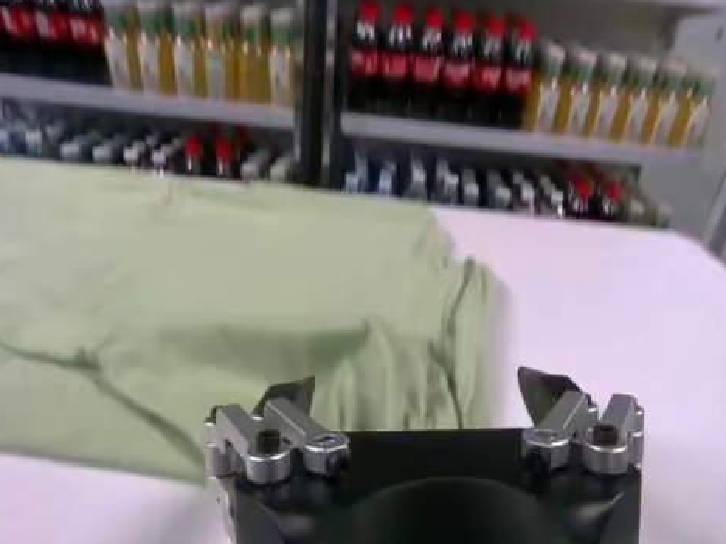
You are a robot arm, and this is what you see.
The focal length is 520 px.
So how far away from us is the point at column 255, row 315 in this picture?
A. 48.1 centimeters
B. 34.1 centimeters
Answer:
B
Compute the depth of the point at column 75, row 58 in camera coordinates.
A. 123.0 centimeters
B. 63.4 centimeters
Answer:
A
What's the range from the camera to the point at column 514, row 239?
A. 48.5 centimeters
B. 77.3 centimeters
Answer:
A
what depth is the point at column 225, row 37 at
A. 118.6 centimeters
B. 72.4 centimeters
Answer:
A
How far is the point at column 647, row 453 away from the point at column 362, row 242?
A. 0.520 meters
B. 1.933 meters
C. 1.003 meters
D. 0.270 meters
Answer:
D
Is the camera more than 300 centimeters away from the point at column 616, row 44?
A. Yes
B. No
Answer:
B
